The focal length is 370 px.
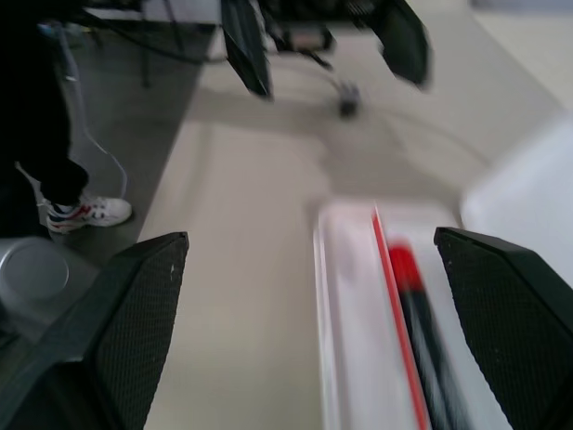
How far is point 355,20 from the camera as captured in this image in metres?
0.214

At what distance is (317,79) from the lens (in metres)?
0.365

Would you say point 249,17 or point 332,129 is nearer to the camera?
point 249,17

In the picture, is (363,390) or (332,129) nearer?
(363,390)

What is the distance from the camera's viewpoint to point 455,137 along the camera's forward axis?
318 millimetres

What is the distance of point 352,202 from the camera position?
0.259 meters

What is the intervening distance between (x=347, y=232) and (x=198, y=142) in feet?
0.471

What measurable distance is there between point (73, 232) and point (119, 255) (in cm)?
113.5

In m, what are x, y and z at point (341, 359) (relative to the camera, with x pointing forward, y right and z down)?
(0.184, 0.027, 0.073)

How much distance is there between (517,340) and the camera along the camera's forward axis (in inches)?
2.72

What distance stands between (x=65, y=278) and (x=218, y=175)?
223 mm

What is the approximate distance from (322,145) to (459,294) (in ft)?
0.741

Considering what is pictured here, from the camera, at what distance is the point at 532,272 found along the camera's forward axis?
0.069m

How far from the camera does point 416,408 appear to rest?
170 millimetres

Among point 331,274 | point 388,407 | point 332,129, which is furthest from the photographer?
point 332,129

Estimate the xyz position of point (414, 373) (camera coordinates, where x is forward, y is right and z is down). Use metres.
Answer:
(0.181, 0.063, 0.079)

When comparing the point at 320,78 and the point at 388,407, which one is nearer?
the point at 388,407

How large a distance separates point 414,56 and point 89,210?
1056mm

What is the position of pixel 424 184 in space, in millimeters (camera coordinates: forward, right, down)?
(276, 104, -23)

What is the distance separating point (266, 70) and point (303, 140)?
0.144 metres

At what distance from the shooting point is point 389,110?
0.339 meters

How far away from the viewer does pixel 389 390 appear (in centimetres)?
17.5

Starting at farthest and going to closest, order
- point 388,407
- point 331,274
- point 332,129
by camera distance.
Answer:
point 332,129, point 331,274, point 388,407
